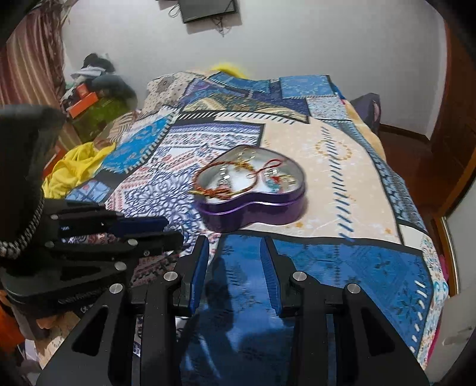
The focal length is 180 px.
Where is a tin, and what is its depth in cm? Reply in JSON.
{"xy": [253, 208], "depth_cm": 14.7}
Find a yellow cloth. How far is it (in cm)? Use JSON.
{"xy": [74, 169], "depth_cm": 47.4}
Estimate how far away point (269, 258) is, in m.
0.098
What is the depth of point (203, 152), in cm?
25.8
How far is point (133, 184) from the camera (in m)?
0.226
